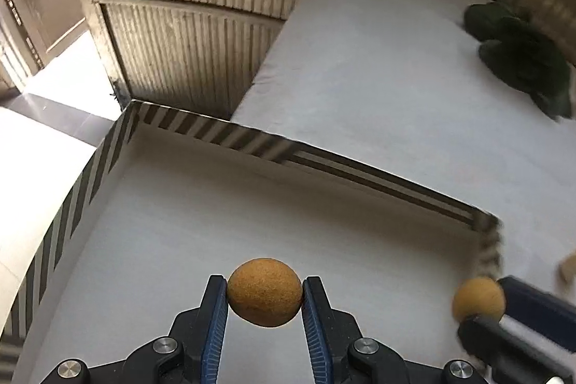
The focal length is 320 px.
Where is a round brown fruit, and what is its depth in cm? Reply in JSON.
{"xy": [265, 300], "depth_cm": 11.0}
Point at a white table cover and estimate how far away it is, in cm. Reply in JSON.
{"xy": [397, 70], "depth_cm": 24.2}
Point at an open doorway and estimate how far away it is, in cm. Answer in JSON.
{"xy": [24, 44], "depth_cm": 114.2}
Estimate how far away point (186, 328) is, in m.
0.089
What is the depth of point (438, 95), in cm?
23.3
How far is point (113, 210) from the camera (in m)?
0.170
